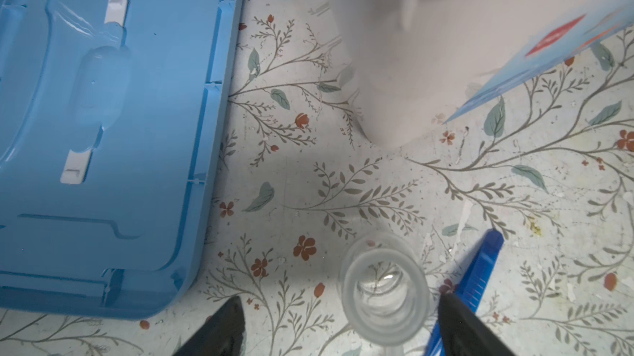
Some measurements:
Someone meant to say 'the left one' of the thin blue plastic tweezers at <469, 291> and the blue lid at <110, 101>, as the camera sees them, but said 'the right one' by mistake. Which did they intend, the thin blue plastic tweezers at <469, 291> or the blue lid at <110, 101>?
A. the thin blue plastic tweezers B. the blue lid
Answer:
B
If a robot correctly reported which side of the thin blue plastic tweezers at <469, 291> the blue lid at <110, 101> is on, what did it report, right or left?
A. left B. right
Answer:
A
